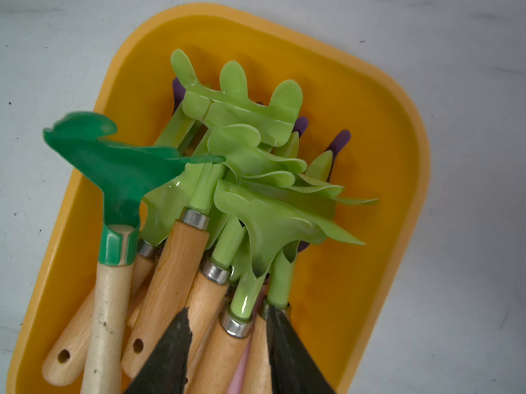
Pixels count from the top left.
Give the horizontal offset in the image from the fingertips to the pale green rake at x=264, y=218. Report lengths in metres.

Close to 0.017 m to the right.

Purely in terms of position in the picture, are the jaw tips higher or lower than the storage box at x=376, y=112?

The jaw tips are lower in the picture.

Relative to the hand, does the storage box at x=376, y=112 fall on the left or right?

Right, I think.

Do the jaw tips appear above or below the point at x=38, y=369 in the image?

The jaw tips appear above the point at x=38, y=369 in the image.

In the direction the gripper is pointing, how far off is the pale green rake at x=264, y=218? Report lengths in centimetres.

Around 3.8 cm to go.

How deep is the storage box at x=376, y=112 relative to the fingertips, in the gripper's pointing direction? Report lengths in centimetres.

Roughly 5.6 cm ahead of the tips.

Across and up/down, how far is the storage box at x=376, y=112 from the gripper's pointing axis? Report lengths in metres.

The gripper should go 0.073 m to the right and 0.074 m up.

